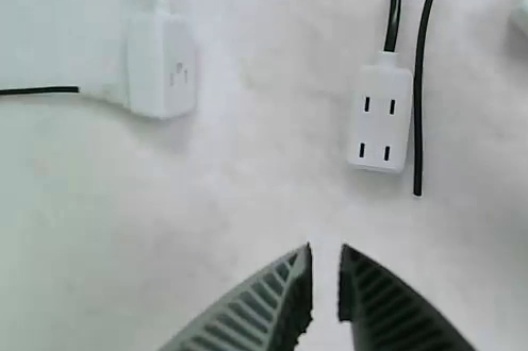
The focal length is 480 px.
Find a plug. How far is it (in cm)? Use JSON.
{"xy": [381, 100], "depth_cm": 22.3}
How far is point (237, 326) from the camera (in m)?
0.10
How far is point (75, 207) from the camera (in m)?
0.25
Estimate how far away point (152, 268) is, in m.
0.26
